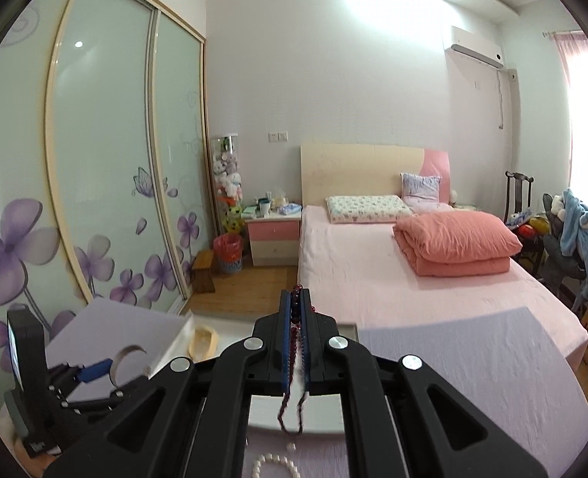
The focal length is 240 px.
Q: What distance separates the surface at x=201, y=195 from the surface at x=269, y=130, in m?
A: approximately 0.855 meters
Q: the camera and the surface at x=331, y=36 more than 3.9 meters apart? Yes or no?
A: no
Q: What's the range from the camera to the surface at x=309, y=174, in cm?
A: approximately 207.1 centimeters
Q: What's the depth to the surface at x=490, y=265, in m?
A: approximately 0.951 meters
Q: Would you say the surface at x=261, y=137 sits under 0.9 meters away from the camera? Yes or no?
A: no
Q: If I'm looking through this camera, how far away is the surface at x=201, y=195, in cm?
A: approximately 200.5 centimeters
